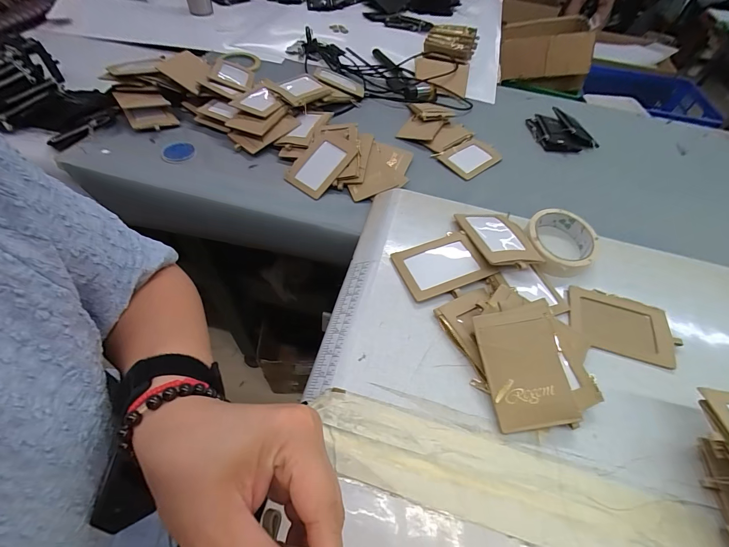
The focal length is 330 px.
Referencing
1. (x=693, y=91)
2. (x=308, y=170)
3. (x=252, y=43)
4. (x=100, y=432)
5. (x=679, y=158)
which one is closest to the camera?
(x=100, y=432)

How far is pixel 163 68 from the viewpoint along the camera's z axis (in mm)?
572

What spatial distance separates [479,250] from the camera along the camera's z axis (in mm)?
406

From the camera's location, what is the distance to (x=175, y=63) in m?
0.583

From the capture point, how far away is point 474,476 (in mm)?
288

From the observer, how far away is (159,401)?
186mm

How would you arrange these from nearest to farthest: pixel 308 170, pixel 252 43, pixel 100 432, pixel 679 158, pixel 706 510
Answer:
pixel 100 432
pixel 706 510
pixel 308 170
pixel 679 158
pixel 252 43

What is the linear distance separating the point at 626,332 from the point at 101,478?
0.492m

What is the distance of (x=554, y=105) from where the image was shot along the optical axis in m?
0.754

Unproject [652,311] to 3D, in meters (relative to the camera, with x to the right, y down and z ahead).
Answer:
(0.338, 0.045, 0.391)

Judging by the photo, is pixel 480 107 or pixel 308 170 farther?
pixel 480 107

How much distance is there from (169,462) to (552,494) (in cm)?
30.0

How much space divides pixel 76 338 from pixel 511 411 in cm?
34.3

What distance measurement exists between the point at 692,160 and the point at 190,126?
1006 millimetres

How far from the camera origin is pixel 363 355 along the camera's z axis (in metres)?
0.342

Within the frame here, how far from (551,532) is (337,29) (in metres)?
1.110

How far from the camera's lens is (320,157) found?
0.540m

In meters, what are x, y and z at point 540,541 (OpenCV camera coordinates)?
(0.140, 0.213, 0.265)

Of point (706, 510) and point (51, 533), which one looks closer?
point (51, 533)

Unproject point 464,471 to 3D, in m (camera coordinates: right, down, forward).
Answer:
(0.087, 0.172, 0.289)

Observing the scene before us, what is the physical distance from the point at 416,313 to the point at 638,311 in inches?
10.31

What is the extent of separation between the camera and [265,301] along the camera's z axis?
0.827 meters

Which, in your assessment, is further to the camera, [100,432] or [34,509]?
[100,432]
